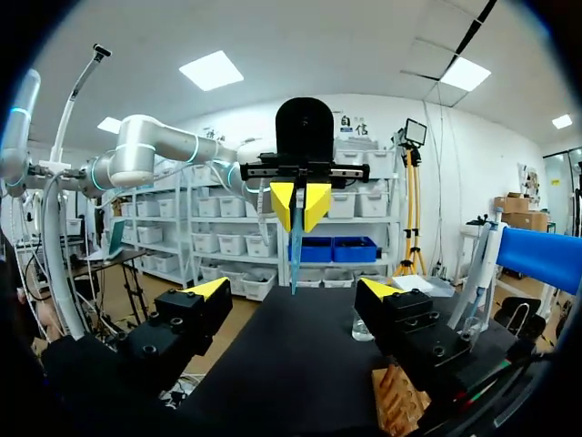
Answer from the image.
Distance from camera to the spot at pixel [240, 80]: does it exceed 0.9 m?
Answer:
yes
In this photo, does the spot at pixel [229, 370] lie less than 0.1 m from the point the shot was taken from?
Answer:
no
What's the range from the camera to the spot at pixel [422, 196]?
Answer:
2.08 m
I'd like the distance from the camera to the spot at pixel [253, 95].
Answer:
2.30 m
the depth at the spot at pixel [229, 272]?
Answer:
1.98 m
